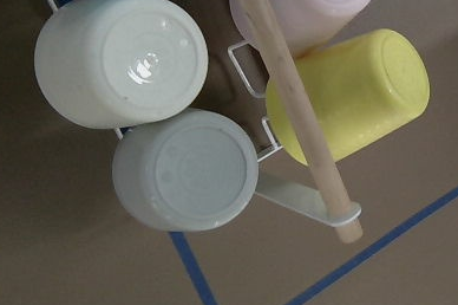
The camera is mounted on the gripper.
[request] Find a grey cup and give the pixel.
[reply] x=183, y=172
